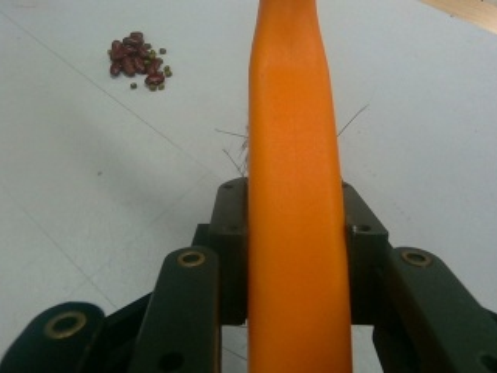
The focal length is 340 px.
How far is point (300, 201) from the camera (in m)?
0.080
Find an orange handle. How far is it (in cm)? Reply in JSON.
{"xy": [300, 338], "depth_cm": 6.9}
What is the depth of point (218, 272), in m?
0.068
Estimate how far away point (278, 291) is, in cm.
7.3
